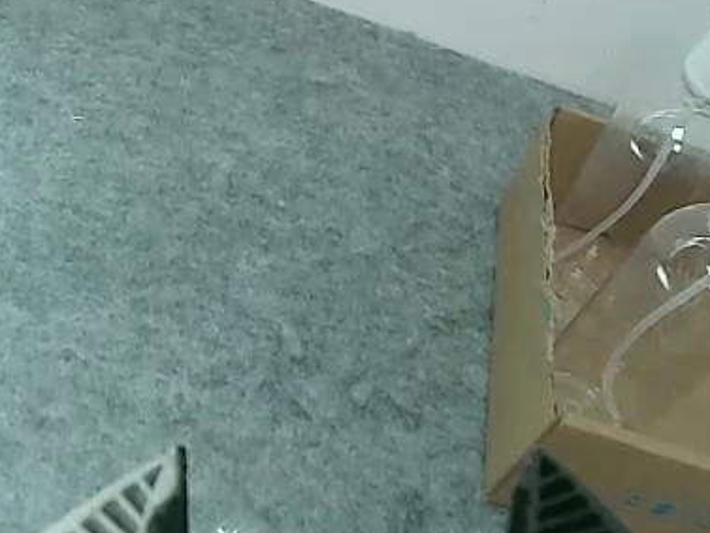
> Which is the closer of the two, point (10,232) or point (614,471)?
point (614,471)
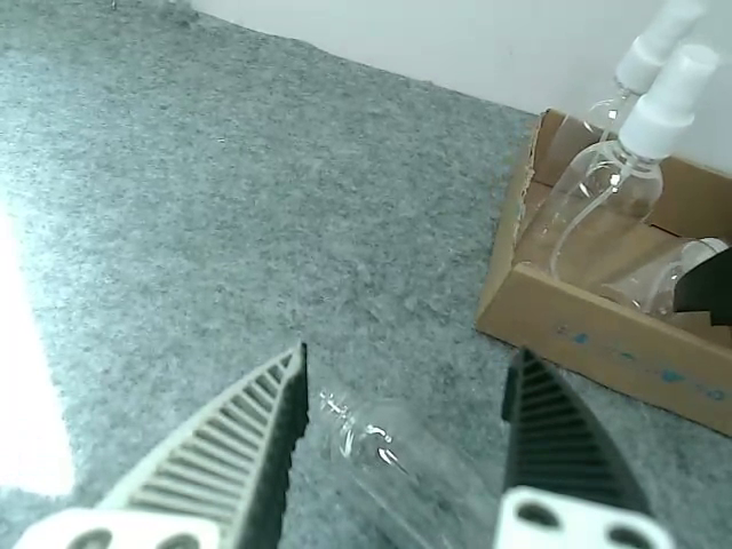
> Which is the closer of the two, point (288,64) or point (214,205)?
point (214,205)
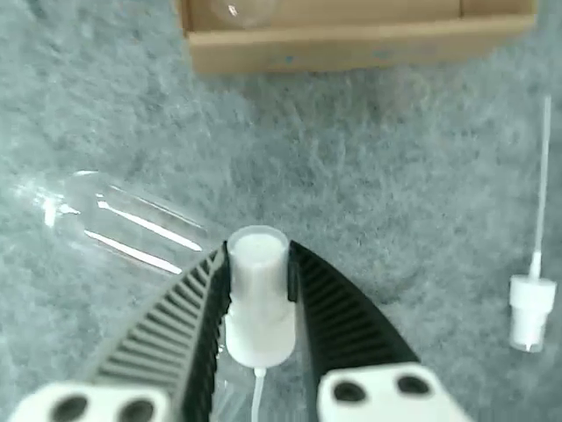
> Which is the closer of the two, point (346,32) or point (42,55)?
point (346,32)
